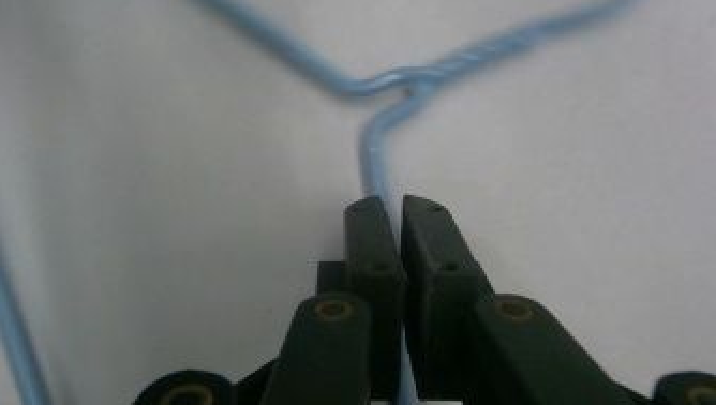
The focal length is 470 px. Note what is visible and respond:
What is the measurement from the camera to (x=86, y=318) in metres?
0.113

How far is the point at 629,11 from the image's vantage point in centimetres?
13.2

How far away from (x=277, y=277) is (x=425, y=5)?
0.281 feet

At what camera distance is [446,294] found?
0.239 feet

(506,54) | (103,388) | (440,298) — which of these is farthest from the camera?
(506,54)

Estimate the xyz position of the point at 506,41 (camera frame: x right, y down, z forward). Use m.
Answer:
(0.041, -0.044, 0.130)

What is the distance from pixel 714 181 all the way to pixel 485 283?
0.085 metres

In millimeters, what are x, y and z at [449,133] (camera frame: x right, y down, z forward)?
(24, -18, 124)

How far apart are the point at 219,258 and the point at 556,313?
0.276ft

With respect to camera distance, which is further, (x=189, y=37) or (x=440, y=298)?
(x=189, y=37)

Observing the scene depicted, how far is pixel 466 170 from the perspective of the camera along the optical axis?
0.122m

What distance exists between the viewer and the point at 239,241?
0.117m

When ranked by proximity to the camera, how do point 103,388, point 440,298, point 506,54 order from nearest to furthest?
1. point 440,298
2. point 103,388
3. point 506,54

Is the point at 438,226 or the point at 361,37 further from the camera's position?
the point at 361,37

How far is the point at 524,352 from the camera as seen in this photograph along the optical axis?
60mm

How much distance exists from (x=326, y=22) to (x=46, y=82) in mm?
80

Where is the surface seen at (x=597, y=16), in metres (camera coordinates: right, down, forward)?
(0.067, -0.052, 0.132)

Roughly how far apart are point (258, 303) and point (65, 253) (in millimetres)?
52

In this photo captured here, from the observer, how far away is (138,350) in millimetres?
111

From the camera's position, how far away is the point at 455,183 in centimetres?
12.1

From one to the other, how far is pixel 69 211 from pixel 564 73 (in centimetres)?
13.6

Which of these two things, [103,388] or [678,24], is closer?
[103,388]

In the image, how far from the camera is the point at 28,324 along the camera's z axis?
112 mm
